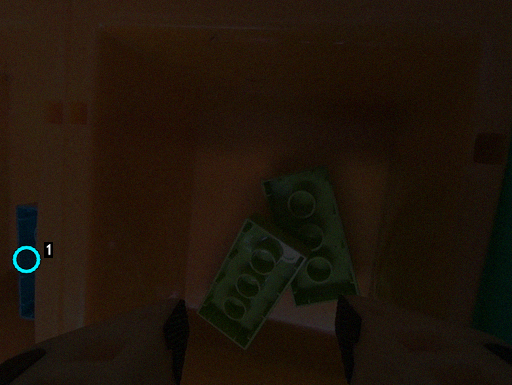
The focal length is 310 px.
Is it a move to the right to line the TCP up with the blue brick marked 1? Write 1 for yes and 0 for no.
0
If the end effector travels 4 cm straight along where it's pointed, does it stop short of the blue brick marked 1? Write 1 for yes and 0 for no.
1
